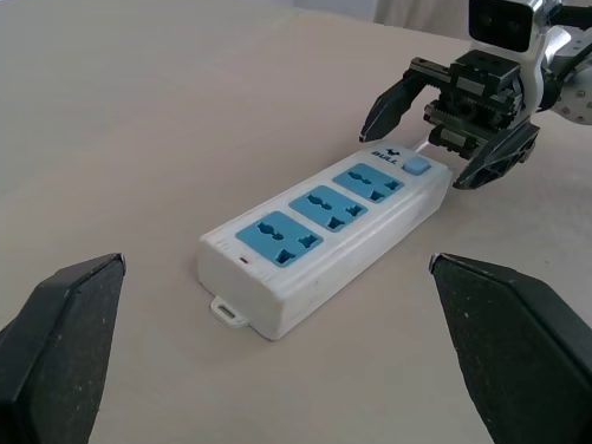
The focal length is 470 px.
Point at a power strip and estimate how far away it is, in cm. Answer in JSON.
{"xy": [281, 258], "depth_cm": 23.7}
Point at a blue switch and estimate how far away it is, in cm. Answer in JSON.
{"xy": [415, 165], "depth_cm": 30.7}
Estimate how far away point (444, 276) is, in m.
0.10
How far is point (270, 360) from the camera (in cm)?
22.5
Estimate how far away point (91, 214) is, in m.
0.31
